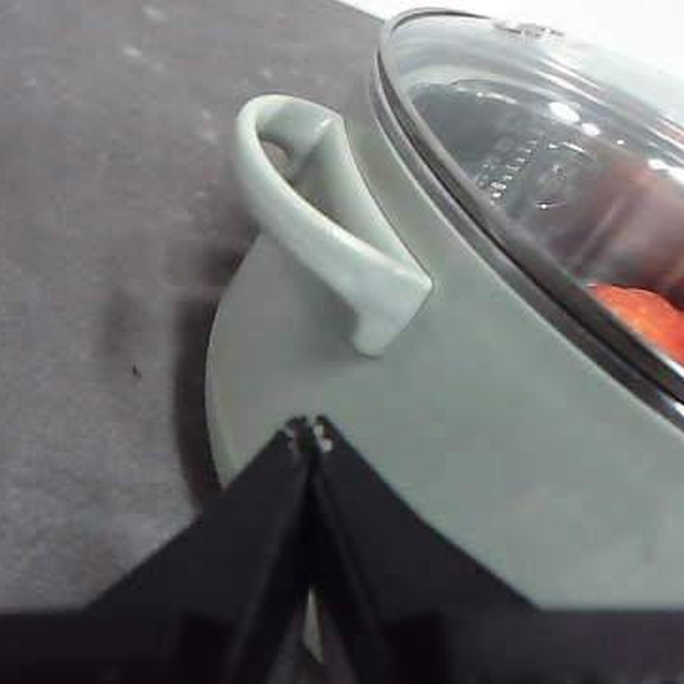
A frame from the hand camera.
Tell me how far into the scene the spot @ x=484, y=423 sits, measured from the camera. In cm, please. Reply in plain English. Somewhere near 18.2 cm.
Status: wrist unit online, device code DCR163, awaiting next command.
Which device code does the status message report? DCR163
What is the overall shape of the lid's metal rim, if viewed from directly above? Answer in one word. Round
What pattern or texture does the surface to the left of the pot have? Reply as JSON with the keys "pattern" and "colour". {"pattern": "mottled", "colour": "grey"}
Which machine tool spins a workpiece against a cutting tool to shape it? A lathe
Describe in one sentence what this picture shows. A dark two-fingered gripper points toward a pale green pot with a side handle and a clear lid, through which something orange-red can be seen, on a grey surface.
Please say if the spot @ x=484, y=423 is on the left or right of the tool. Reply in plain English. My answer: right.
